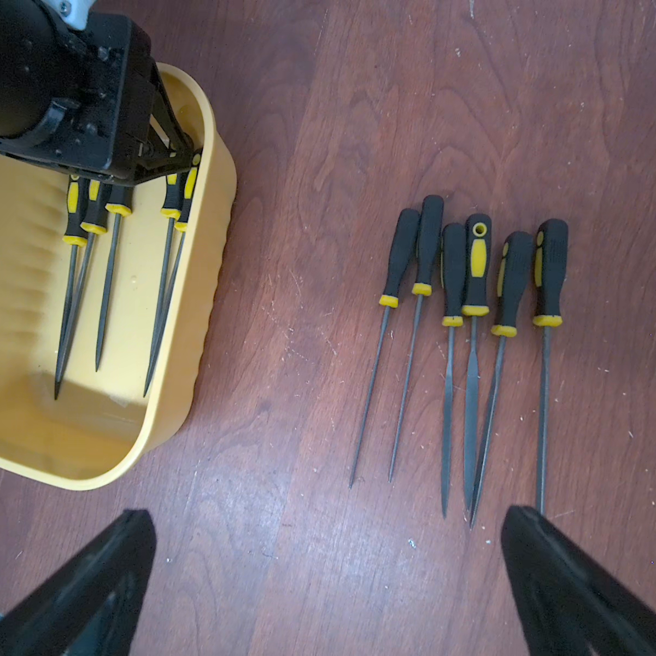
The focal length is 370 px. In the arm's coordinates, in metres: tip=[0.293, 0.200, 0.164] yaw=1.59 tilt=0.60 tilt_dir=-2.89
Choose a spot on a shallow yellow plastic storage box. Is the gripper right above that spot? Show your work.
Shallow yellow plastic storage box: at (72, 443)
Going straight down, the gripper lands at: (367, 433)
Error right in the image ≈ -0.202 m
Error up in the image ≈ -0.010 m
Image right, in the arm's axes = (cos(yaw), sin(yaw)) = (cos(1.59), sin(1.59)) = (-0.019, 1.000)
Image up, in the arm's axes = (-sin(yaw), cos(yaw)) = (-1.000, -0.019)
Move = error right × image right + error up × image up = -0.202 × (-0.019, 1.000) + (-0.010) × (-1.000, -0.019) = (0.014, -0.202) m
Goal = tip + move = (0.293, 0.200) + (0.014, -0.202) = (0.307, -0.002) m
Distance to move = √(0.014² + (-0.202)²) = 0.202 m
Lined up (within 0.02 m)? 0.202 ≥ 0.02, so no
